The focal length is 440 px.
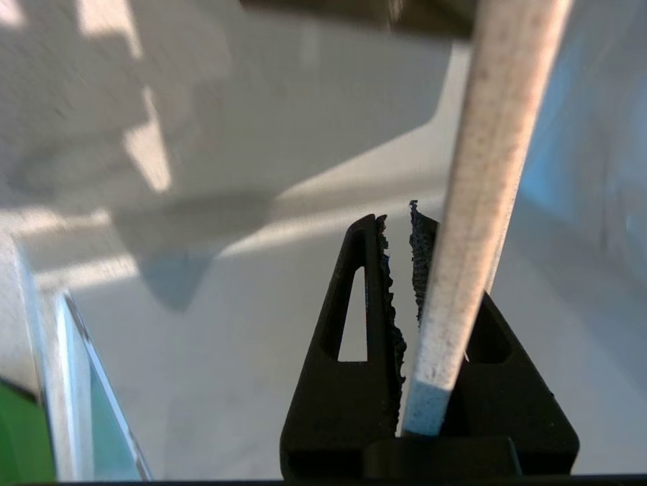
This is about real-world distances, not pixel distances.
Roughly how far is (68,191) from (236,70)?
0.14 meters

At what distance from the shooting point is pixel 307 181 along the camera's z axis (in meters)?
0.39

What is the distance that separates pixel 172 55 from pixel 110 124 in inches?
2.29

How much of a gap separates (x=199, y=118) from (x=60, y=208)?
10.8 cm

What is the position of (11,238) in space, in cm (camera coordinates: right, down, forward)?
(-19.5, -0.3, 28.2)

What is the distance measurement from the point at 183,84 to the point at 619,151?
536 mm

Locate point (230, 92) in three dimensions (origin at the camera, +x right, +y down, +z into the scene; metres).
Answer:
(-0.067, -0.107, 0.315)

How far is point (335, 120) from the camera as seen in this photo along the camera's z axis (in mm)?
385

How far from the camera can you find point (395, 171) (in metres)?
0.44

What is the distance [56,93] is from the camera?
249mm

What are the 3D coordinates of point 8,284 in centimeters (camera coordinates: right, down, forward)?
(-20.9, 2.8, 30.0)

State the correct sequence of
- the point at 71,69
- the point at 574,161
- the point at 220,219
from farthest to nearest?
the point at 574,161, the point at 220,219, the point at 71,69

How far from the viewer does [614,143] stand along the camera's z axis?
1.756ft

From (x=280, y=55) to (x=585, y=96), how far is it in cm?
45.2

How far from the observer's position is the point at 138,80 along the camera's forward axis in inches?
10.70

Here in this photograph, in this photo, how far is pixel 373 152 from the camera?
43.2 centimetres

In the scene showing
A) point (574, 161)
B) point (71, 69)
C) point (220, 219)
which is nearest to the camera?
point (71, 69)

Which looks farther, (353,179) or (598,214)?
(598,214)

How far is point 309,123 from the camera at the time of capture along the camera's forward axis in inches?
14.58

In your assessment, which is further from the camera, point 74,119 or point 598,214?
point 598,214

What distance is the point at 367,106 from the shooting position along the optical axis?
0.40 meters

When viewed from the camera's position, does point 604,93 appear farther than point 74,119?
Yes

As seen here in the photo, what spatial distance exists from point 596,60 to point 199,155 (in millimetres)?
518
